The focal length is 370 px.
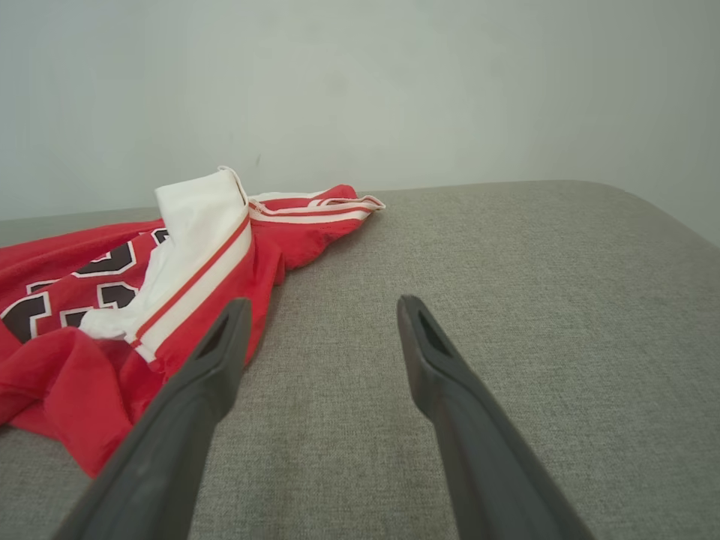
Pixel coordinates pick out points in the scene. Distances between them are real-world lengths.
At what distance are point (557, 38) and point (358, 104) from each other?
261 mm

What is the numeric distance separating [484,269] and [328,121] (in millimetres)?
348

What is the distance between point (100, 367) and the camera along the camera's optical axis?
171 mm

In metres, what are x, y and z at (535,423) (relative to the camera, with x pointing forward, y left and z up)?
(0.175, -0.081, -0.071)

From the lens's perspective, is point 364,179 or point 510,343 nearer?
point 510,343

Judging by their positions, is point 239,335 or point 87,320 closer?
point 239,335

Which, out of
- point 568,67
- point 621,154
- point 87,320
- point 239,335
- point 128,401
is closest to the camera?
point 239,335

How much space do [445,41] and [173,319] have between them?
469mm

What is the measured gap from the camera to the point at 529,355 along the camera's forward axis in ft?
0.674

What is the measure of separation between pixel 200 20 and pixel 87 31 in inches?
5.90

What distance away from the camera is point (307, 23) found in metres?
0.449

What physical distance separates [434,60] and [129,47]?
0.394 m

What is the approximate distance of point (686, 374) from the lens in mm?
199

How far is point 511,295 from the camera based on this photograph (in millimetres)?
244

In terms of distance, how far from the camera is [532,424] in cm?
17.5

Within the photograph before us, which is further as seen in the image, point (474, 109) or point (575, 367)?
point (474, 109)

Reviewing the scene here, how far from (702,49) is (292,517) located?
693 millimetres

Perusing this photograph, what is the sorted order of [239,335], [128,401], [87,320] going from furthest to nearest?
1. [87,320]
2. [128,401]
3. [239,335]

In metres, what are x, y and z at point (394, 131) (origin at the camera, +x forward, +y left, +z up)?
(0.524, -0.048, 0.195)

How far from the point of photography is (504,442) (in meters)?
0.066

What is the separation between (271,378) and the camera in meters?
0.192

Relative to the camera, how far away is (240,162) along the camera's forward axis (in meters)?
0.537

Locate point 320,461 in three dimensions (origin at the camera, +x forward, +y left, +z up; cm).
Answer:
(16.1, 1.7, -8.4)
